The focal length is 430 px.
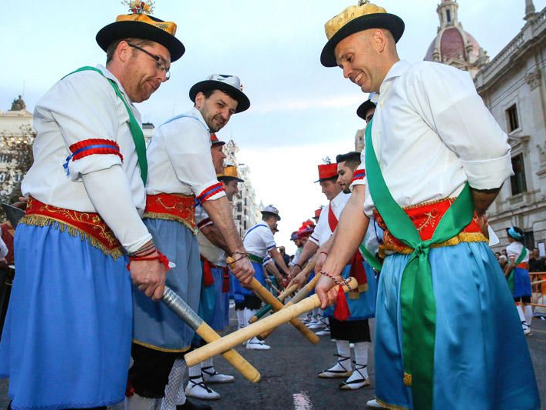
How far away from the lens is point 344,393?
4.24m

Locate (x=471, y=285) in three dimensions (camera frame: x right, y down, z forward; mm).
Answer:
(833, 339, 1814)

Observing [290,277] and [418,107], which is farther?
[290,277]

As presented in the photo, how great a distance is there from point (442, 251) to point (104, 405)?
5.30 feet

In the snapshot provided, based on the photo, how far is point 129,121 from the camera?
2306 mm

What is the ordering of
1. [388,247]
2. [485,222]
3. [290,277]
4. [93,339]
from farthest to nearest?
[290,277] > [485,222] > [388,247] > [93,339]

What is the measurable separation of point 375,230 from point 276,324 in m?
0.87

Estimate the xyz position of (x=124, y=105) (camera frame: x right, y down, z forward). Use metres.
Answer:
(-0.77, -0.52, 2.27)

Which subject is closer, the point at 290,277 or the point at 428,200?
the point at 428,200

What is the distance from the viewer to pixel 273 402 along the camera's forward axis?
387 centimetres

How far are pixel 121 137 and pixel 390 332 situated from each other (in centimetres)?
167

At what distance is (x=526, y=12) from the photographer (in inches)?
945

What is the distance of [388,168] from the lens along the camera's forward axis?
2140 mm

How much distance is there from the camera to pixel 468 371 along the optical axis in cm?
173

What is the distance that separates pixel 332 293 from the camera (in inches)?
82.2

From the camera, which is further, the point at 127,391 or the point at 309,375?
the point at 309,375

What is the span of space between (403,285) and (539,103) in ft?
83.1

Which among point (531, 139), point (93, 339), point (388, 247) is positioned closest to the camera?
point (93, 339)

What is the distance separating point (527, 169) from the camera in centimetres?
2382

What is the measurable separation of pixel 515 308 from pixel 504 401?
0.40 metres

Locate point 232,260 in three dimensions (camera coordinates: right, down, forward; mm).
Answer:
(-305, 416, 3267)

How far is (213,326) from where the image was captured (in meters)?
4.40

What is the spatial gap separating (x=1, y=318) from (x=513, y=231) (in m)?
10.3
